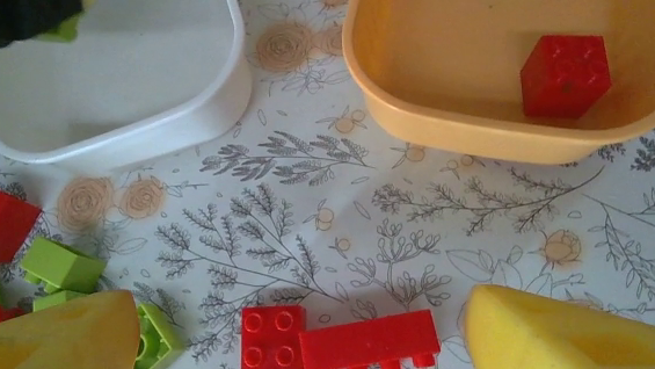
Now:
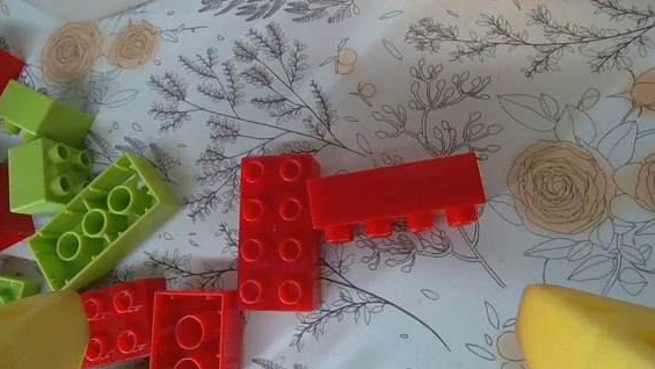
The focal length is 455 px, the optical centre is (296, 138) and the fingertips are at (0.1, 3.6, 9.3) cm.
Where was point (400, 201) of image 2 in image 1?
[374, 350]
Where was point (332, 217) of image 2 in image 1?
[320, 365]
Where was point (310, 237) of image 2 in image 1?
out of view
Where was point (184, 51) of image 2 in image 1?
[188, 205]
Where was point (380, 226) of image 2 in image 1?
out of view
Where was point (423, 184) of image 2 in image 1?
[391, 336]
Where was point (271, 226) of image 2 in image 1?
out of view
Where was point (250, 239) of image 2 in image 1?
out of view
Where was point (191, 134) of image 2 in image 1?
[195, 280]
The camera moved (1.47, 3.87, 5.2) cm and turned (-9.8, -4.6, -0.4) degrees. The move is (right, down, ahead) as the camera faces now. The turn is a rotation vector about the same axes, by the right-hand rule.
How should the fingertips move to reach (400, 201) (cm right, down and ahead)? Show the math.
Same point in image 1: (374, 350)
Lens distortion: small
Without the rotation = (374, 350) rotated by (9.8, 4.6, 0.4) degrees = (405, 265)
Parallax in y = 265 - 201 = 64 px
Pixels from centre = 265 - 138 = 127 px
Depth = (focal length * move down - pixels from centre * move ahead) / parallax = (455 * 3.87 - 127 * 5.2) / 64 = (1760.85 - 660.4) / 64 = 1100.45 / 64 = 17.2 cm
Right of the camera = (x - centre x) * depth / focal length = (400 - 296) * 17.2 / 455 = 3.9 cm
Down from the camera = (y - centre y) * depth / focal length = (201 - 138) * 17.2 / 455 = 2.4 cm
Offset = (right, down, depth) - fingertips = (3.9, 2.4, 17.2) - (0.1, 3.6, 9.3) = (3.8, -1.2, 7.9) cm
Between the fingers? no
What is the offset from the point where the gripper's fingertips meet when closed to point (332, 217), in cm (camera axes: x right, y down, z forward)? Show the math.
Same point in image 1: (320, 365)
Lens distortion: small
Without the rotation = (320, 365) rotated by (9.8, 4.6, 0.4) degrees = (353, 276)
Parallax in y = 276 - 217 = 59 px
Pixels from centre = 276 - 138 = 138 px
Depth = (focal length * move down - pixels from centre * move ahead) / parallax = (455 * 3.87 - 138 * 5.2) / 59 = (1760.85 - 717.6) / 59 = 1043.25 / 59 = 17.7 cm
Right of the camera = (x - centre x) * depth / focal length = (332 - 296) * 17.7 / 455 = 1.4 cm
Down from the camera = (y - centre y) * depth / focal length = (217 - 138) * 17.7 / 455 = 3.1 cm
Offset = (right, down, depth) - fingertips = (1.4, 3.1, 17.7) - (0.1, 3.6, 9.3) = (1.3, -0.5, 8.4) cm
Between the fingers? no
